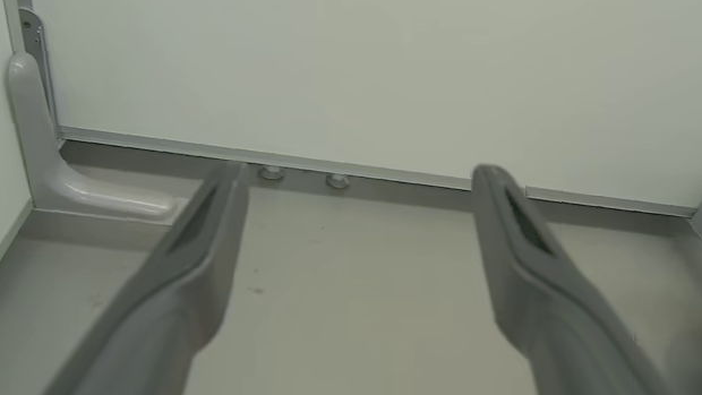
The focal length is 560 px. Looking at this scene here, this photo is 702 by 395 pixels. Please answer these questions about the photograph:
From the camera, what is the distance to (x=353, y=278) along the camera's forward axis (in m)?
0.719

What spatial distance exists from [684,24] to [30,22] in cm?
76.4

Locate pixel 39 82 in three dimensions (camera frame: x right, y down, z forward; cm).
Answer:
(-30.2, -11.2, 51.9)

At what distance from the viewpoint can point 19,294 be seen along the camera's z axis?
1.993 ft

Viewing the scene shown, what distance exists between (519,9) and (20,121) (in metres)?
0.546

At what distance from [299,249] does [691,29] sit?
1.835ft

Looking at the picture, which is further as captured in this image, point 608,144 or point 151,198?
point 608,144

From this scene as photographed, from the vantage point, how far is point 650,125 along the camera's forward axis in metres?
0.741

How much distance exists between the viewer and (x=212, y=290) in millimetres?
88

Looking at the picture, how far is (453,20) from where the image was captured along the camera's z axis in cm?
62.7

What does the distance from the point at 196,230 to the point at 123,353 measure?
2.5 centimetres

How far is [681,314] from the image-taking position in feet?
2.581

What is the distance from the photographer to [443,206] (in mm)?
861

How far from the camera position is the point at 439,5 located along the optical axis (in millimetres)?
613

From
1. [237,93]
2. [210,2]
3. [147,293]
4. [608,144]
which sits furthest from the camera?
[608,144]

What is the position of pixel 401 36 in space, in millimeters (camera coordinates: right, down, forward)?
(61, -190, 638)

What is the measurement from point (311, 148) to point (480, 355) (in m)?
0.334

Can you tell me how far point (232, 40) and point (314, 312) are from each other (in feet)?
1.106

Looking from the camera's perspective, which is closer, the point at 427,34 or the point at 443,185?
the point at 427,34

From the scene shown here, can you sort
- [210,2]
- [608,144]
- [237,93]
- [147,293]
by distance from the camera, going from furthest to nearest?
[608,144] → [237,93] → [210,2] → [147,293]

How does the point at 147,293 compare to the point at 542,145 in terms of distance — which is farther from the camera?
the point at 542,145

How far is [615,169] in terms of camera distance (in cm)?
79.0

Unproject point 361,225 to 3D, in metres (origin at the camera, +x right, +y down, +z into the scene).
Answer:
(0.017, 0.040, 0.796)
